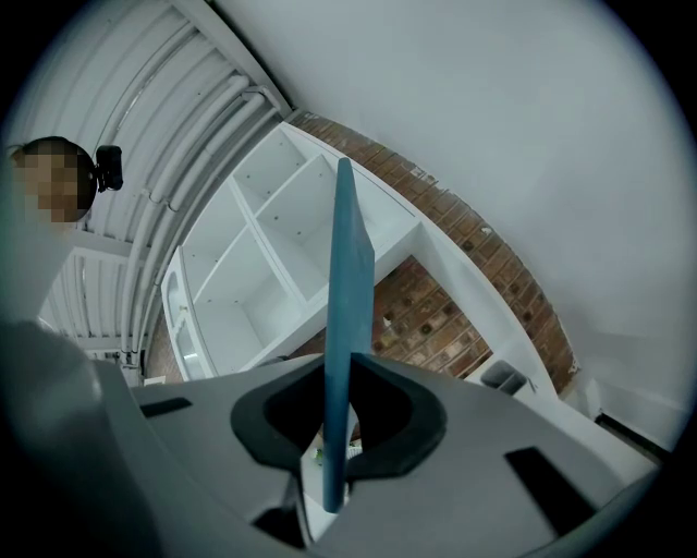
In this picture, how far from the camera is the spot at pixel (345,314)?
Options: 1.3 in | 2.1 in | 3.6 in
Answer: 3.6 in
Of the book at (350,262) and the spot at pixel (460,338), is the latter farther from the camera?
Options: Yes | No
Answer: Yes
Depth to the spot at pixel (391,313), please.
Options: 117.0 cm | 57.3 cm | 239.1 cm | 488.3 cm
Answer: 57.3 cm
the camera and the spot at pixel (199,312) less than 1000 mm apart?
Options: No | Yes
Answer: Yes
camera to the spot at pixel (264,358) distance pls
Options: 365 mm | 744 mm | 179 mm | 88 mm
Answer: 365 mm
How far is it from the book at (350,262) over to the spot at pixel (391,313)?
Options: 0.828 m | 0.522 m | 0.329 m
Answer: 0.522 m
